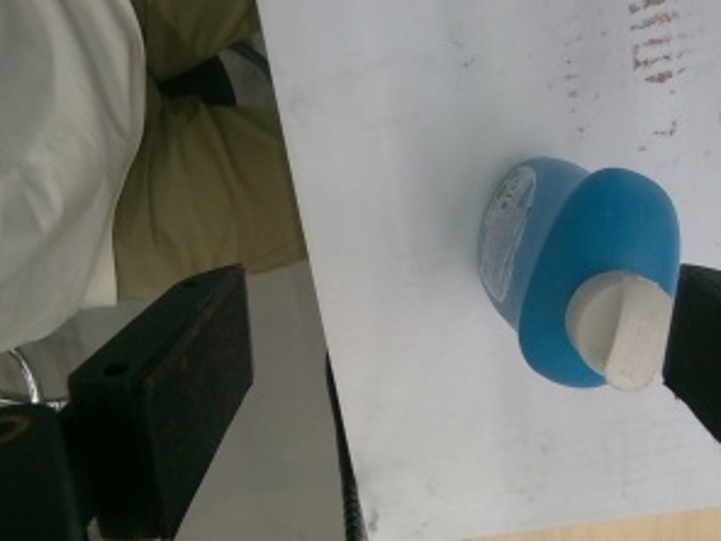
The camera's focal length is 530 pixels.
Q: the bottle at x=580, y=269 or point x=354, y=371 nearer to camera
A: The bottle at x=580, y=269
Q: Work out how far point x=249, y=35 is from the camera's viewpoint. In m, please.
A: 0.512 m
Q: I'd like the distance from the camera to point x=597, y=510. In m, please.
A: 0.380 m
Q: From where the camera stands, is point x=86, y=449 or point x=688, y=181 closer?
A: Point x=86, y=449
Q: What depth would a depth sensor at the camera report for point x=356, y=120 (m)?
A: 0.338 m
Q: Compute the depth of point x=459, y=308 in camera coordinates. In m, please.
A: 0.358 m
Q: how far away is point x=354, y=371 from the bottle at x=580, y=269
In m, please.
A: 0.229 m
